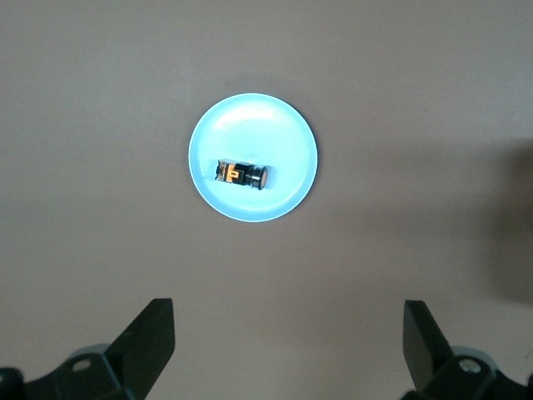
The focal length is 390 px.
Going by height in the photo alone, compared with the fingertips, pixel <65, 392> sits lower.
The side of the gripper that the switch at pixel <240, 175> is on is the left.
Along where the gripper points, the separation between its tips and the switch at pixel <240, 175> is 38 centimeters.
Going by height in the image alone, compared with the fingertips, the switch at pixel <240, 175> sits higher.
